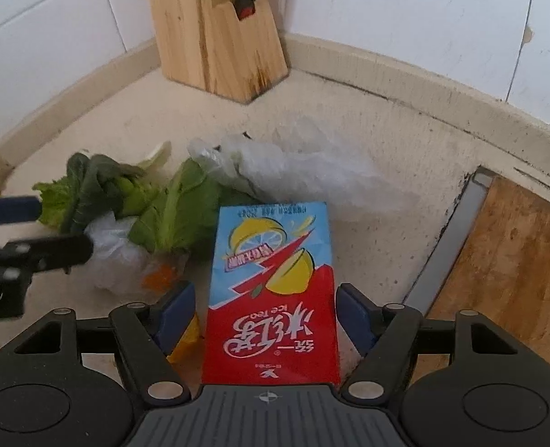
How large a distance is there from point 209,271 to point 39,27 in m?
0.37

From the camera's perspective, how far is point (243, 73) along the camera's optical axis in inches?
12.65

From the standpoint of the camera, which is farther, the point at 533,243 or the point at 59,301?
the point at 59,301

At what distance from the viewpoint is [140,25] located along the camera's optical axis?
395 millimetres

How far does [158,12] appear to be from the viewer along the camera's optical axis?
31.7 cm

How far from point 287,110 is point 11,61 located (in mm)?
341

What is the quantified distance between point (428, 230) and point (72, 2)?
18.16 inches

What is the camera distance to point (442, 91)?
0.899 ft

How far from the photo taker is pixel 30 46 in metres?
0.29

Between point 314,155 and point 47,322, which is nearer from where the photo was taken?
point 47,322

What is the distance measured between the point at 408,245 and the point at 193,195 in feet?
0.48

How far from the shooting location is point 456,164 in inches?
10.19

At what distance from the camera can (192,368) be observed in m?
0.18

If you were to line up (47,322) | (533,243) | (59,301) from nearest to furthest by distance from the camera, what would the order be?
(47,322) < (533,243) < (59,301)

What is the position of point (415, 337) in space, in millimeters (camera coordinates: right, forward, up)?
(36, 79, -29)

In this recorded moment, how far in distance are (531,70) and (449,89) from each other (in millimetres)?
84

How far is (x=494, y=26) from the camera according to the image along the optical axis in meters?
0.20

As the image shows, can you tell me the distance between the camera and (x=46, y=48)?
310mm

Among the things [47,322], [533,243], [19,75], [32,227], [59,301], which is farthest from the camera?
[19,75]

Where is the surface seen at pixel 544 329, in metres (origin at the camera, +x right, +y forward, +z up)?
(0.155, 0.144, -0.062)

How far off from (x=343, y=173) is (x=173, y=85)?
0.990 ft

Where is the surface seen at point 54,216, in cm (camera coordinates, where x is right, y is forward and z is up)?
(-19.5, 25.7, 0.4)

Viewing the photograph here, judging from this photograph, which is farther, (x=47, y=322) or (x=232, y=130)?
(x=232, y=130)
